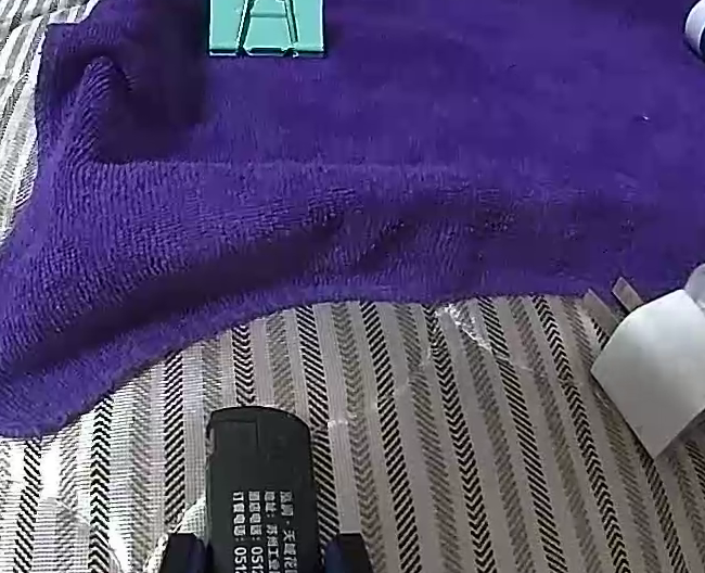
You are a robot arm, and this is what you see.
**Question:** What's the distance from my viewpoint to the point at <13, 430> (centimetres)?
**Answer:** Approximately 12.8 centimetres

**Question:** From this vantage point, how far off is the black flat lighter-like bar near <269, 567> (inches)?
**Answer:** Approximately 4.3 inches

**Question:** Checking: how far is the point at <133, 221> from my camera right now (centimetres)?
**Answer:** Approximately 12.8 centimetres

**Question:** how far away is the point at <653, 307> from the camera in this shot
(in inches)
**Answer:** Approximately 5.7 inches

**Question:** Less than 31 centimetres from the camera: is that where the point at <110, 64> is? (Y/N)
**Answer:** Y

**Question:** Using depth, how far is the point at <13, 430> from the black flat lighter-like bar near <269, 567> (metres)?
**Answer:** Approximately 0.065 metres

